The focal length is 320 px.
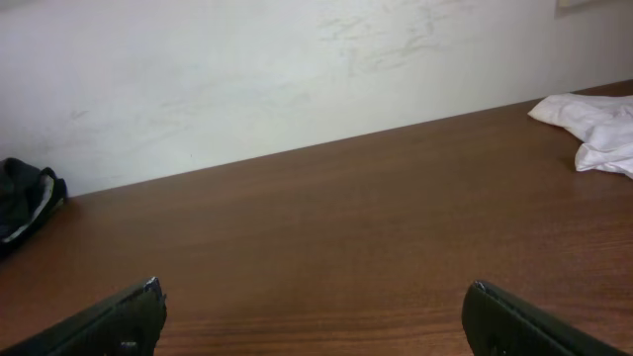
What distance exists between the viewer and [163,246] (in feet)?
1.524

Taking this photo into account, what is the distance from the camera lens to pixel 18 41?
57.6 cm

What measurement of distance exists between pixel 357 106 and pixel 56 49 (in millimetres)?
560

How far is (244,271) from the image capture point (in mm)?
376

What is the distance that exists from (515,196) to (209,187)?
0.486 m

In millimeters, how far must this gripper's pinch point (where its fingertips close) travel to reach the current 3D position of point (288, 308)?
240

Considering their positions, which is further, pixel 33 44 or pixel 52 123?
pixel 52 123

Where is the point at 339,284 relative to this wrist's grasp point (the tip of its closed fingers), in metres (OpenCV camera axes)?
(0.026, 0.073, 0.229)

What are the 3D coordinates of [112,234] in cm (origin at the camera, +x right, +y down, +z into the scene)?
(-34.0, 9.8, 53.8)

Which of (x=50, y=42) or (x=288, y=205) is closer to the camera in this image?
(x=288, y=205)

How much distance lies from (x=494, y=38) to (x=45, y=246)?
0.855 meters

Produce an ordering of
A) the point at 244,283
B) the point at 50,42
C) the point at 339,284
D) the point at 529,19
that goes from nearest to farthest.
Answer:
1. the point at 339,284
2. the point at 244,283
3. the point at 529,19
4. the point at 50,42

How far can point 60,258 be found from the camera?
51.4 cm

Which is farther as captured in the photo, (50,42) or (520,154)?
(50,42)

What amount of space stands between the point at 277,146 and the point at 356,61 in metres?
0.224

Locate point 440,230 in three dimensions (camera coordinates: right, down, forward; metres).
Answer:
(0.139, 0.059, 0.350)

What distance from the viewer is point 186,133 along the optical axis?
64.8 cm

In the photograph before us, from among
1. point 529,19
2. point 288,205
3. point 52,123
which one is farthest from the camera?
point 52,123

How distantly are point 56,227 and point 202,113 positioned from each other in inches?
14.26

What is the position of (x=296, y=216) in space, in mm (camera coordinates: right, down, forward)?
(-24, 54, 446)

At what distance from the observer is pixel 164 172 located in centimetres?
69.8

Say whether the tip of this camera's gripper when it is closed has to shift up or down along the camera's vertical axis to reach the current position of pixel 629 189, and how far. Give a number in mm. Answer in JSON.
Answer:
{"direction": "up", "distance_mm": 22}

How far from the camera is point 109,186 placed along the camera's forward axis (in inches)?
28.53

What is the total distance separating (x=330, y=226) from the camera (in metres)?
0.407

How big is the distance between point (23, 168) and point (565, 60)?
106.3 cm

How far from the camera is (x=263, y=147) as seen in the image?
2.148 feet

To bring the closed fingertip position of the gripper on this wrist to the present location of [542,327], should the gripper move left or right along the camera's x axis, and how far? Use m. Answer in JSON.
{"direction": "right", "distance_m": 0.047}
